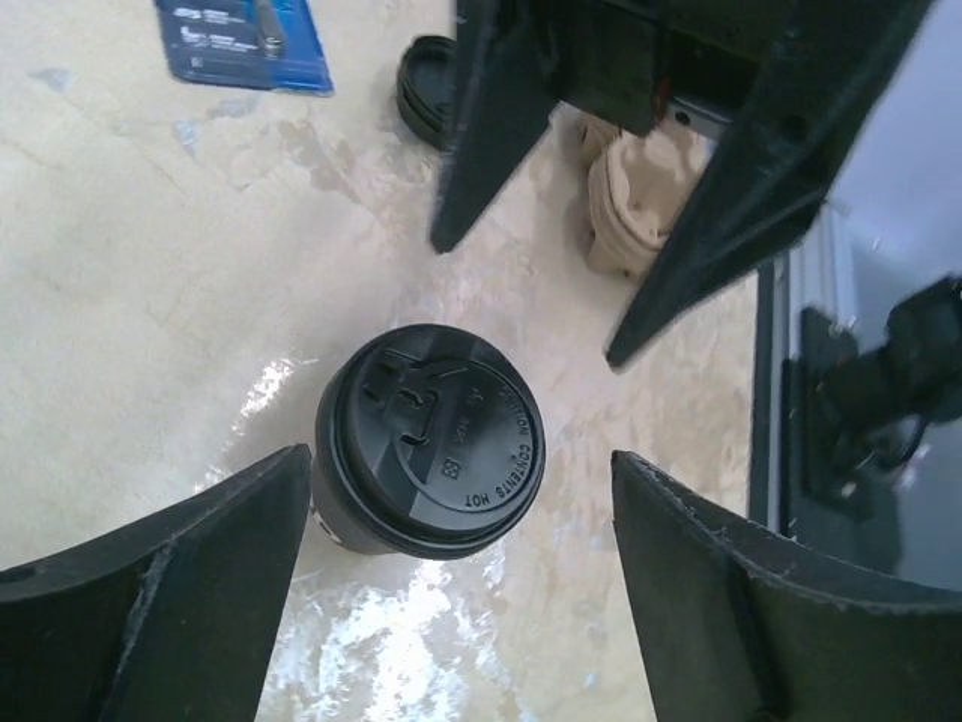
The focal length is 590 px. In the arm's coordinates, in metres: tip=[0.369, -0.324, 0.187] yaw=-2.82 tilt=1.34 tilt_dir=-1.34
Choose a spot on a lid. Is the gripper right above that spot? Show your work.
Lid: at (442, 432)
Going straight down, the gripper lands at: (397, 512)
Error right in the picture ≈ 0.015 m
Error up in the picture ≈ 0.031 m
Picture right, in the arm's axes = (cos(yaw), sin(yaw)) = (cos(-2.82), sin(-2.82)) = (-0.949, -0.316)
Picture up, in the arm's axes = (-sin(yaw), cos(yaw)) = (0.316, -0.949)
Move = error right × picture right + error up × picture up = 0.015 × (-0.949, -0.316) + 0.031 × (0.316, -0.949) = (-0.004, -0.034) m
Target = tip + move = (0.369, -0.324) + (-0.004, -0.034) = (0.365, -0.358) m
Length of the move = √((-0.004)² + (-0.034)²) = 0.034 m
Lined up (within 0.02 m)? 0.034 ≥ 0.02, so no
